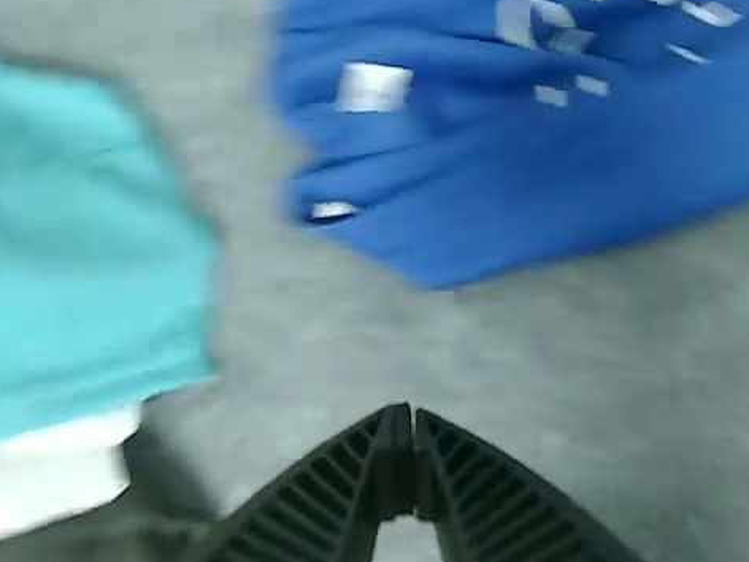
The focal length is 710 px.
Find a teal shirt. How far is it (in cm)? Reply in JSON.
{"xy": [57, 259], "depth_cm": 22.5}
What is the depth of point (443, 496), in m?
0.109
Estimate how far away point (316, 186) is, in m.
0.254
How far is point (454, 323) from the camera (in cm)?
25.4
